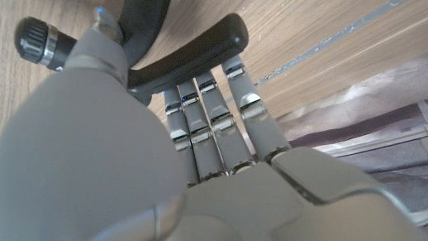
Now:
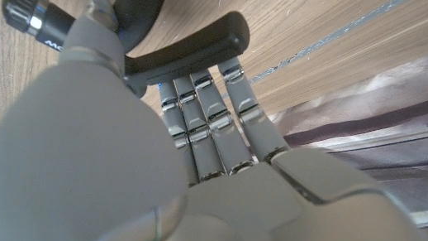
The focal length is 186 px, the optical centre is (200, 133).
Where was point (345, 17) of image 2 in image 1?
[314, 39]
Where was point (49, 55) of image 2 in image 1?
[30, 85]
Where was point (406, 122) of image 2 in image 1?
[383, 129]
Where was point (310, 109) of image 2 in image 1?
[294, 119]
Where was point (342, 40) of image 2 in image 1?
[314, 57]
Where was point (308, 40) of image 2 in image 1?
[283, 60]
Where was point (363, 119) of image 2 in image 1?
[343, 127]
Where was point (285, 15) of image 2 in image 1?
[257, 39]
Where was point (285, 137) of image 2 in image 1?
hidden
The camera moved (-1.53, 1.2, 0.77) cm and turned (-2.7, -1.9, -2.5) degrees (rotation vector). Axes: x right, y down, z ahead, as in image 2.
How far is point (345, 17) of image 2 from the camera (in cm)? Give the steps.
Same point in image 1: (314, 39)
Lens distortion: small, but non-square pixels can throw off triangulation
Depth ≈ 23.9 cm
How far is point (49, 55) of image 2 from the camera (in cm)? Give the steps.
Same point in image 1: (30, 85)
Lens distortion: small, but non-square pixels can throw off triangulation
Depth ≈ 22.5 cm
